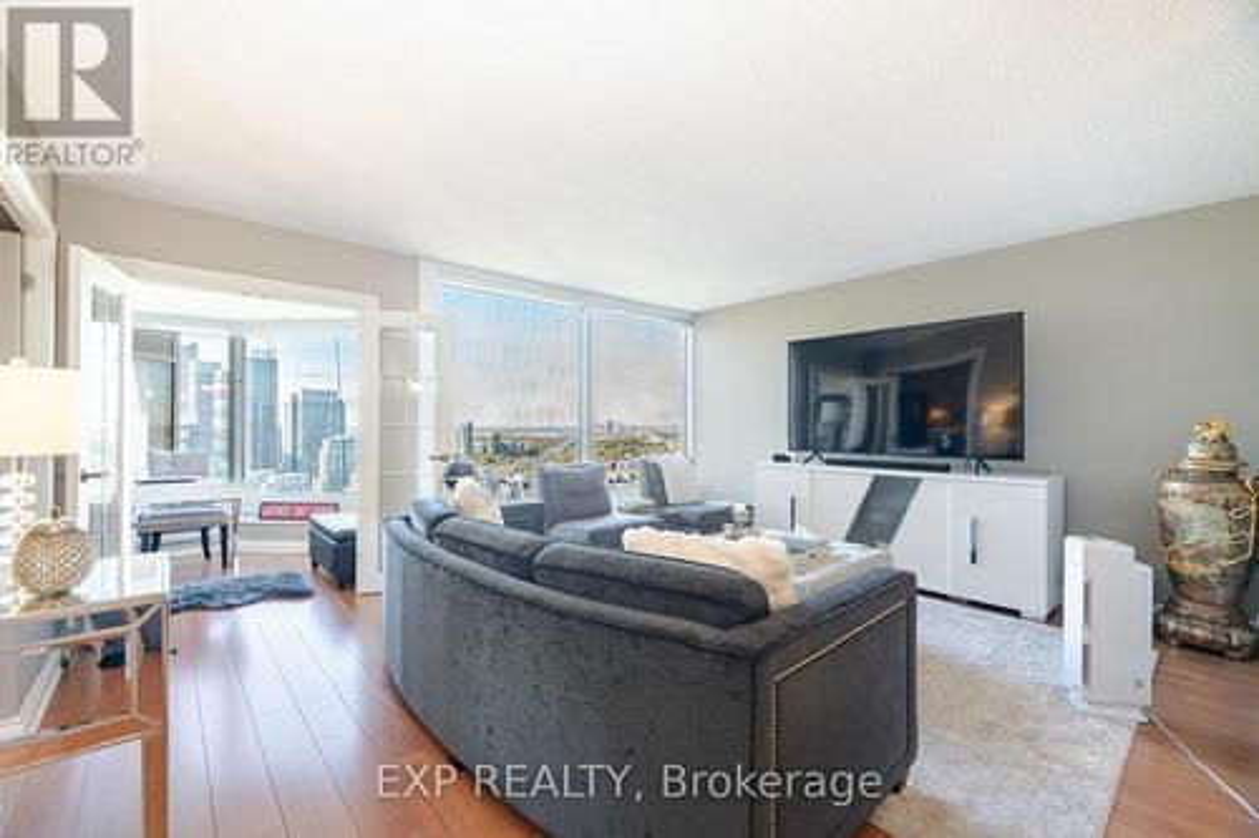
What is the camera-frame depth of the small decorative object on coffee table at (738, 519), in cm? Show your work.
Opposite edges: (739, 502), (739, 538)
True size parallel to the image plane ≈ 22.2 cm
Size in the image = 538 - 502 = 36 px
Focal length ≈ 560 px
Distance from the camera = focal length × true size / size in the image = 560 × 22.2 / 36 = 345.3 cm
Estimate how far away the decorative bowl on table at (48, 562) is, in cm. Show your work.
Opposite edges: (11, 558), (96, 558)
True size parallel to the image plane ≈ 23.0 cm
Size in the image = 96 - 11 = 85 px
Distance from the camera = focal length × true size / size in the image = 560 × 23.0 / 85 = 151.5 cm
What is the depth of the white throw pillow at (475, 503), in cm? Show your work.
Opposite edges: (451, 504), (497, 504)
True size parallel to the image plane ≈ 22.1 cm
Size in the image = 497 - 451 = 46 px
Distance from the camera = focal length × true size / size in the image = 560 × 22.1 / 46 = 269.0 cm
